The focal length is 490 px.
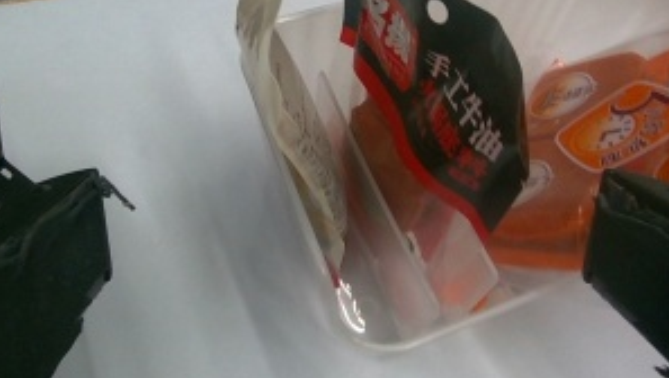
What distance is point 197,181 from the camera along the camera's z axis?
27.7cm

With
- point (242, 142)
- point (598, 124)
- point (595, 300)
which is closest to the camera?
point (598, 124)

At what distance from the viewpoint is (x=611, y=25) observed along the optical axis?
0.296 meters

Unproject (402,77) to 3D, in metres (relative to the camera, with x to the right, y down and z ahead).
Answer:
(0.026, -0.043, 0.188)

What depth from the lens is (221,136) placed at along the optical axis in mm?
293

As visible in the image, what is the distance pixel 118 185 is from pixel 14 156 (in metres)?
0.068

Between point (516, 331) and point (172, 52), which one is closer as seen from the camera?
point (516, 331)

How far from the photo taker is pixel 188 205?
0.270 metres

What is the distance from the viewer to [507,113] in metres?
0.139

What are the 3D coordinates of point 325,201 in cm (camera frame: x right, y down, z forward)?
(-0.3, 0.4, 17.0)

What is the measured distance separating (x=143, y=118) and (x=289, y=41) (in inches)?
4.85

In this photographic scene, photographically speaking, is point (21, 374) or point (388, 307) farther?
point (388, 307)

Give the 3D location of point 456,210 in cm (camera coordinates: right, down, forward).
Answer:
(4.4, 0.8, 18.5)

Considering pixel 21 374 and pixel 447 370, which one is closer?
pixel 21 374

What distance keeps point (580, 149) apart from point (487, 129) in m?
0.112

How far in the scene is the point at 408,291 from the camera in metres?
0.213

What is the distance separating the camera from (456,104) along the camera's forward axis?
160 millimetres

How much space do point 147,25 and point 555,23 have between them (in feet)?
0.885

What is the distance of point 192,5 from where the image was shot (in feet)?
1.138

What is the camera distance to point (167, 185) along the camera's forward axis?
275 millimetres

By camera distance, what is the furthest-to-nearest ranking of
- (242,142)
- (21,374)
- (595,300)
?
(242,142) → (595,300) → (21,374)

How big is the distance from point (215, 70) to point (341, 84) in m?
0.107

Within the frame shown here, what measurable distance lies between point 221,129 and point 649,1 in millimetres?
254
